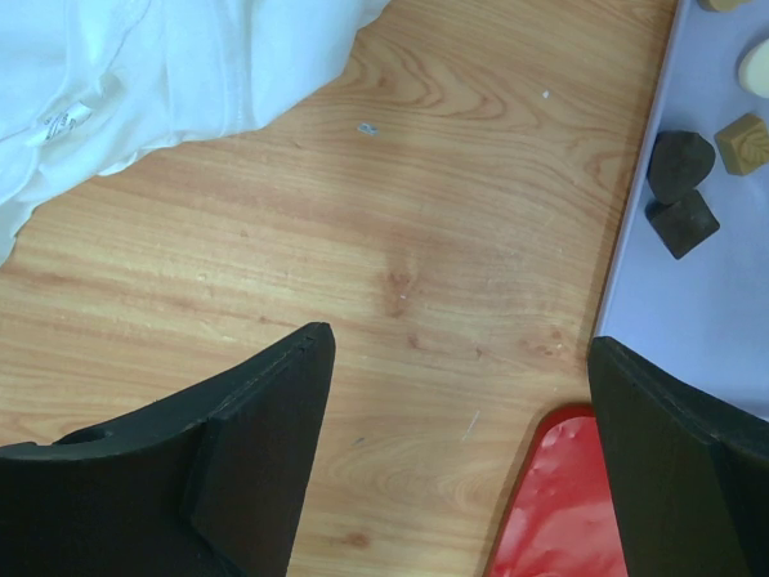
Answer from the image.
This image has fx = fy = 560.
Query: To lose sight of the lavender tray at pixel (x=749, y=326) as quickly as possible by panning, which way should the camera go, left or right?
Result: left
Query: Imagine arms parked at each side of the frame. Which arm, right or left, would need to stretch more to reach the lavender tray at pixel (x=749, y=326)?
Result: left
